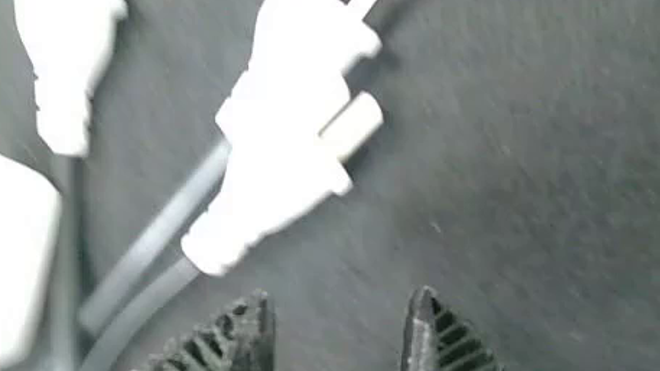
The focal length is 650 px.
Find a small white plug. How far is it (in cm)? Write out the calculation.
Location: (67, 13)
Opposite edges: (22, 37), (126, 12)
Apparent size = √((126 − 22)² + (37 − 12)²) = 107 px
Physical size ≈ 2.7 cm
Depth = focal length × physical size / apparent size = 650 × 2.7 / 107 = 16.4 cm
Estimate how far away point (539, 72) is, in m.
0.130
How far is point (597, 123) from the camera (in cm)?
12.8
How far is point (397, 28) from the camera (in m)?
0.137
